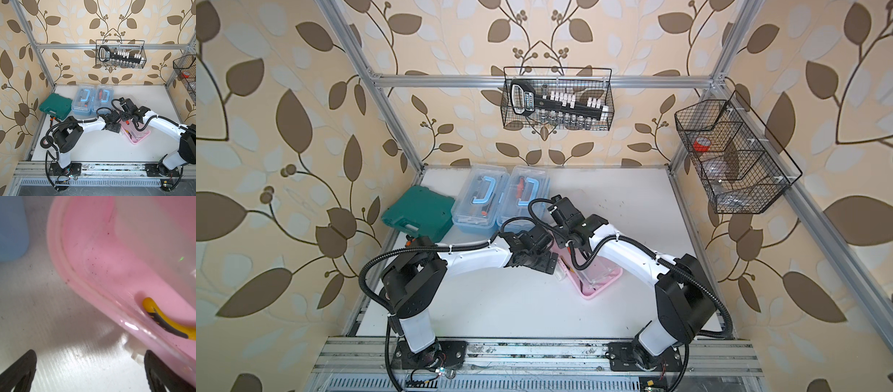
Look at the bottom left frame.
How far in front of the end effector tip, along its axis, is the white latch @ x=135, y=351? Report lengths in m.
around 0.020 m
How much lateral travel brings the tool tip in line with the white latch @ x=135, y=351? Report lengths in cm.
right by 5.1 cm
